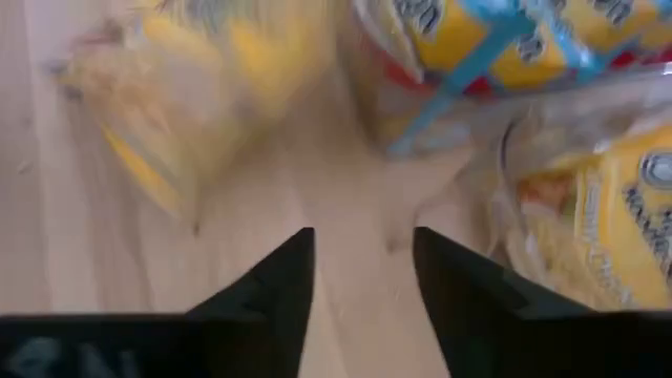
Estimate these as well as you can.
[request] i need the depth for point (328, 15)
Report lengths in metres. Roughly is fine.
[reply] Approximately 0.27 m.
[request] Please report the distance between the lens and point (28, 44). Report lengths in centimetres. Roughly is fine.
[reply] Approximately 21 cm.
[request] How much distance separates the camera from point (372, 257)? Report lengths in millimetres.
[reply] Approximately 219 mm.
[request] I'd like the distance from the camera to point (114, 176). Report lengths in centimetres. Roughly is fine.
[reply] Approximately 20 cm.
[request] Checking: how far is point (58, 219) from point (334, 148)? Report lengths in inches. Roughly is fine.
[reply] Approximately 7 in.
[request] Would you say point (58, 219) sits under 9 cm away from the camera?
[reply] No.
